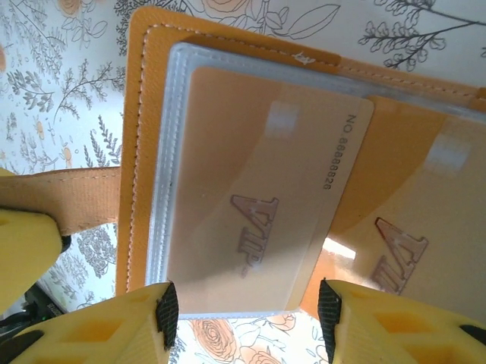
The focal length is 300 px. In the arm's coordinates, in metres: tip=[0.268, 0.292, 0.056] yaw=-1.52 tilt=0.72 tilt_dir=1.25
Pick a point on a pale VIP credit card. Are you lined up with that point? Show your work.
Pale VIP credit card: pixel (258, 190)
Going straight down, the gripper lands at: (279, 272)
Gap right in the image ≈ 0.001 m
Gap up in the image ≈ 0.032 m
Image right, in the arm's axes = (cos(yaw), sin(yaw)) = (cos(-1.52), sin(-1.52)) = (0.051, -0.999)
Image up, in the arm's axes = (-sin(yaw), cos(yaw)) = (0.999, 0.051)
Move = gap right × image right + gap up × image up = 0.001 × (0.051, -0.999) + 0.032 × (0.999, 0.051) = (0.032, 0.001) m
Target = tip + move = (0.268, 0.292) + (0.032, 0.001) = (0.300, 0.293) m
Distance to move = √(0.032² + 0.001²) = 0.032 m
Lined up (within 0.02 m)? 0.032 ≥ 0.02, so no
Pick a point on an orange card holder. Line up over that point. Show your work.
Orange card holder: pixel (142, 114)
Going straight down, the gripper lands at: (279, 272)
Gap right in the image ≈ -0.016 m
Gap up in the image ≈ 0.055 m
Image right, in the arm's axes = (cos(yaw), sin(yaw)) = (cos(-1.52), sin(-1.52)) = (0.051, -0.999)
Image up, in the arm's axes = (-sin(yaw), cos(yaw)) = (0.999, 0.051)
Move = gap right × image right + gap up × image up = -0.016 × (0.051, -0.999) + 0.055 × (0.999, 0.051) = (0.054, 0.019) m
Target = tip + move = (0.268, 0.292) + (0.054, 0.019) = (0.322, 0.311) m
Distance to move = √(0.054² + 0.019²) = 0.057 m
Lined up already (within 0.02 m)? 0.057 ≥ 0.02, so no
